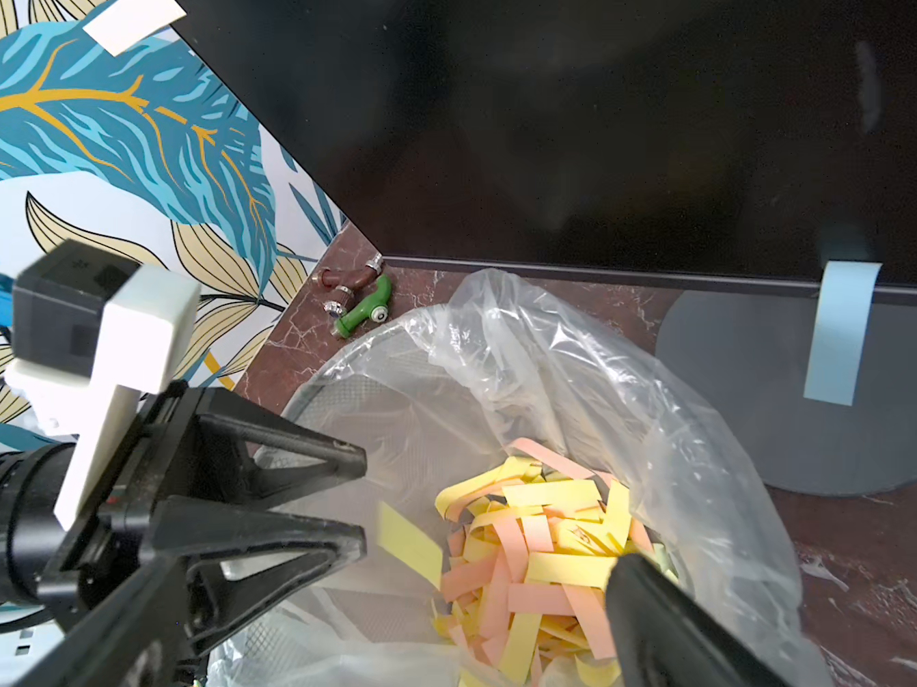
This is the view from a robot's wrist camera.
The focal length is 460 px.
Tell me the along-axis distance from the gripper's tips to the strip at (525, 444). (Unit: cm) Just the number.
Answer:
20.0
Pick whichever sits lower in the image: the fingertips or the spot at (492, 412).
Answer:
the fingertips
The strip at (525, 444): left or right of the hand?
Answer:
right
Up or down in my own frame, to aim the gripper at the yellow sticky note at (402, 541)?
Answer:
down
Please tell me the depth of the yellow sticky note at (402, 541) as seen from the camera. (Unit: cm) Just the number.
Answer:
35.1
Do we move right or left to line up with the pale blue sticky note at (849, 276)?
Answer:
right
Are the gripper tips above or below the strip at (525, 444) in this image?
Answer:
below
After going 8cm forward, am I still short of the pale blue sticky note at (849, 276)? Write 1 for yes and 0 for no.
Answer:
1
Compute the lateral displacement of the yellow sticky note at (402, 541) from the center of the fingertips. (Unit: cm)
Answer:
0.5 to the right
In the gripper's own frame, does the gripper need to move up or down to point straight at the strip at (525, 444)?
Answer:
down
